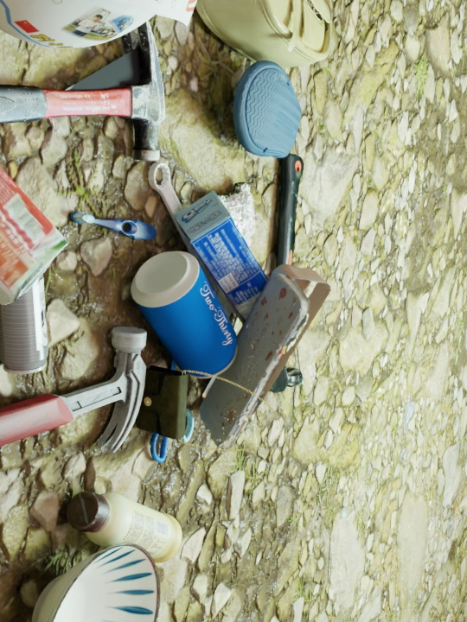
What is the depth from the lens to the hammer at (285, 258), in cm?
110.4
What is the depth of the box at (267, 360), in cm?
94.3
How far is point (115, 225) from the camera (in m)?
0.808
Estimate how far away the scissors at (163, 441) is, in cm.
94.6
